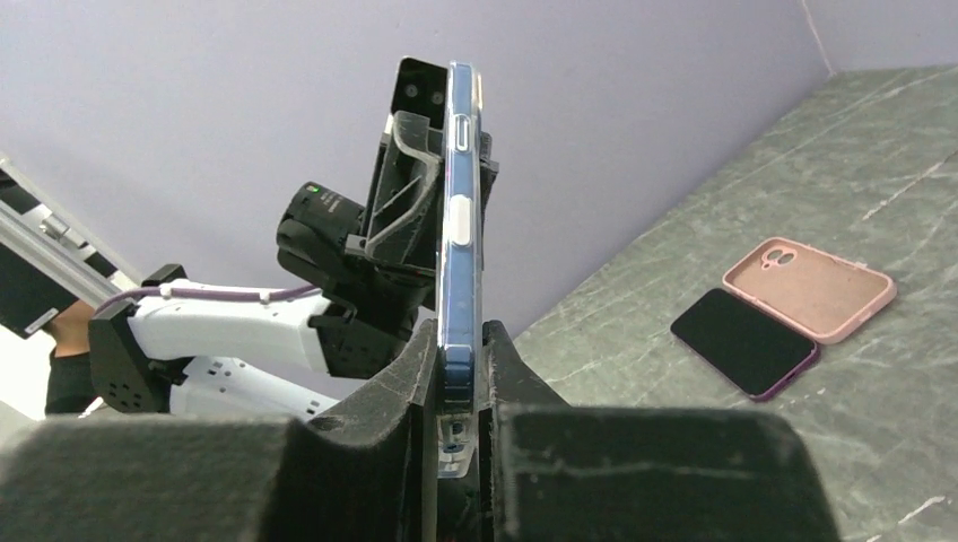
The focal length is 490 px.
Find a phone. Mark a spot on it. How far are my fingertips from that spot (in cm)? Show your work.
Where the fingertips would meet: at (468, 330), depth ~ 14.9 cm
Phone: at (756, 350), depth ~ 43.7 cm
Forward = object depth - fingertip depth = 43.7 - 14.9 = 28.8 cm
Right of the fingertips ~ 24.6 cm
Down from the fingertips ~ 5.5 cm
Straight-line distance = sqrt(forward**2 + right**2 + down**2) = sqrt(28.8**2 + 24.6**2 + 5.5**2) = 38.3 cm
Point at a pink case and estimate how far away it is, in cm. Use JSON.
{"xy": [816, 290], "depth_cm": 44.2}
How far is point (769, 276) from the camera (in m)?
0.49
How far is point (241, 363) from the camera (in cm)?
48.9
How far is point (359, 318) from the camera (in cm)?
38.0
